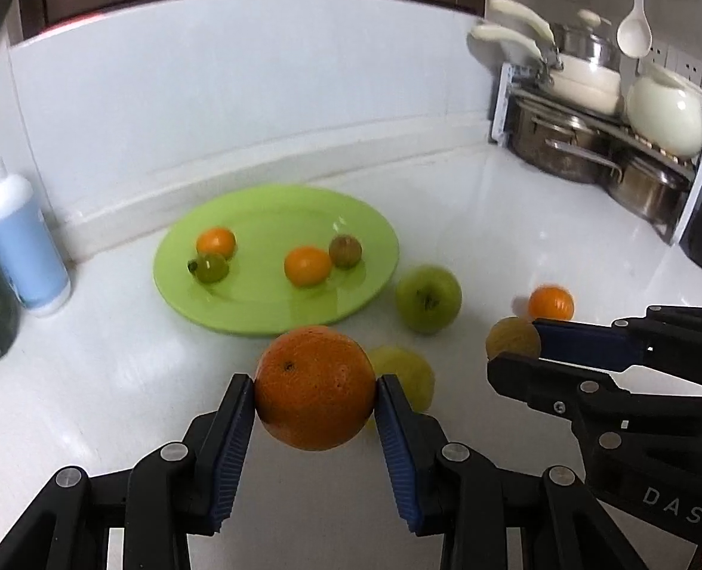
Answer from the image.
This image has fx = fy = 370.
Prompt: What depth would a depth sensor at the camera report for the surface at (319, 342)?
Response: About 11.3 cm

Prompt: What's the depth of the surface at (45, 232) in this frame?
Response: About 23.0 cm

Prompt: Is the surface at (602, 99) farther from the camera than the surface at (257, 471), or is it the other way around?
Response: The surface at (602, 99)

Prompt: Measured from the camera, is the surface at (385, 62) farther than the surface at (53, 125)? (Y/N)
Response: Y

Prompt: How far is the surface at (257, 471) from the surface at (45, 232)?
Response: About 26.2 cm

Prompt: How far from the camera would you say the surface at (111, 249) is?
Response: About 33.5 cm

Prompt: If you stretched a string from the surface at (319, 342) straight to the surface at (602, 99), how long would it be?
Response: About 63.3 cm

